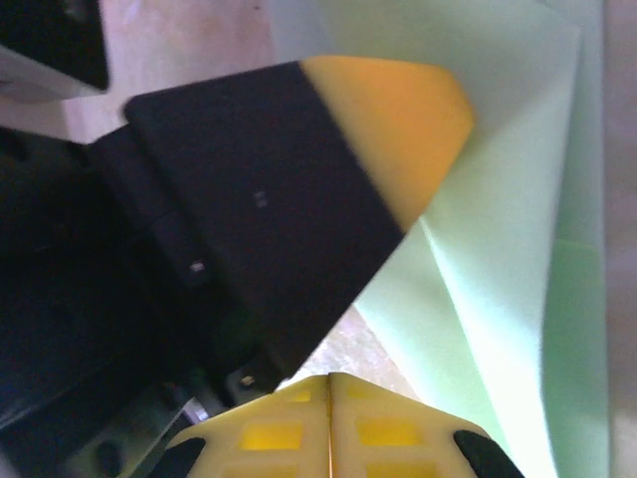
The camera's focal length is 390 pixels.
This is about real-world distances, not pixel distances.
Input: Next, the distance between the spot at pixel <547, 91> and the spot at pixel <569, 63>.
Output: They're about 0.6 cm apart.
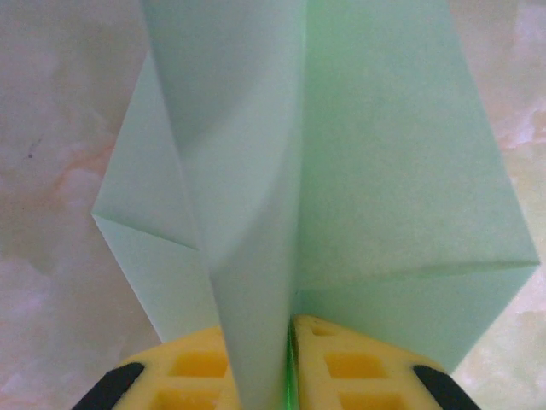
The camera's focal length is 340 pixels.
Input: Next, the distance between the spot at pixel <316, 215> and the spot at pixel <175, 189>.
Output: They're about 3.8 cm apart.
